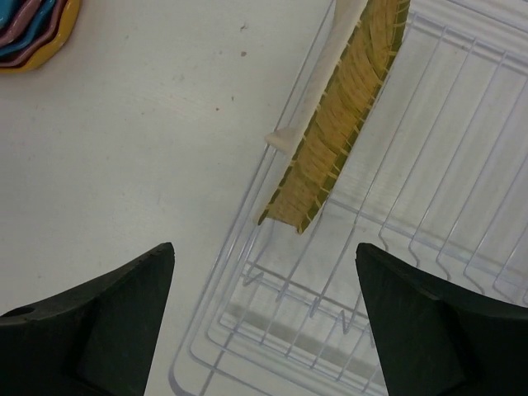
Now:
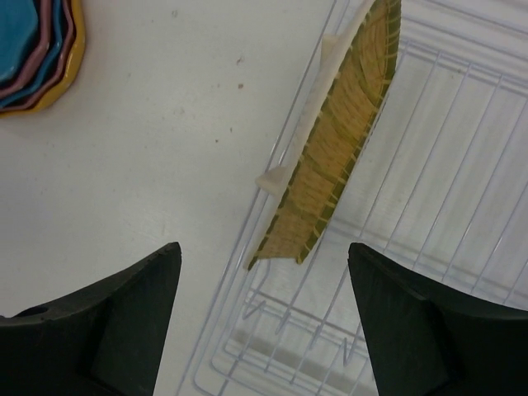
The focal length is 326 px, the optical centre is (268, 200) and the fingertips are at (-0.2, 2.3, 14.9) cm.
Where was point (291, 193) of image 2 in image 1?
[299, 156]
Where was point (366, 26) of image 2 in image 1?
out of view
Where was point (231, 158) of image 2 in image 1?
[232, 128]
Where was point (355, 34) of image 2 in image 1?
out of view
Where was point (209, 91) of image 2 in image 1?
[210, 57]
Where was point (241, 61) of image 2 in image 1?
[245, 28]
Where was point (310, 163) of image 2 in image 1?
[315, 130]
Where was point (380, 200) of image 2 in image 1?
[381, 174]
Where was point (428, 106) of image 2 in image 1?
[432, 80]
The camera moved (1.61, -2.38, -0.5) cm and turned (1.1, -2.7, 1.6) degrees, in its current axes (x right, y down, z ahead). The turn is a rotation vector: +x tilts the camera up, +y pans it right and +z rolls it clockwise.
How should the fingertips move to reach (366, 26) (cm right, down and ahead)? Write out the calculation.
Match in image 1: out of view, so can't triangulate
Depth ~ 18.5 cm
Right of the camera ~ 5.7 cm
Down from the camera ~ -10.0 cm
Offset = (right, down, depth) - fingertips = (5.7, -10.0, 18.5) - (-0.2, 2.3, 14.9) = (5.9, -12.3, 3.6) cm
If I closed now, would that point be between the fingertips? no
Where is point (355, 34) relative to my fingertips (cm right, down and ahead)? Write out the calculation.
Match in image 1: out of view, so can't triangulate
Depth ~ 17.8 cm
Right of the camera = (x - centre x) * depth / focal length = (355 - 268) * 17.8 / 326 = 4.8 cm
Down from the camera = (y - centre y) * depth / focal length = (34 - 200) * 17.8 / 326 = -9.1 cm
Offset = (right, down, depth) - fingertips = (4.8, -9.1, 17.8) - (-0.2, 2.3, 14.9) = (5.0, -11.4, 2.9) cm
If I closed now, would that point be between the fingertips? no
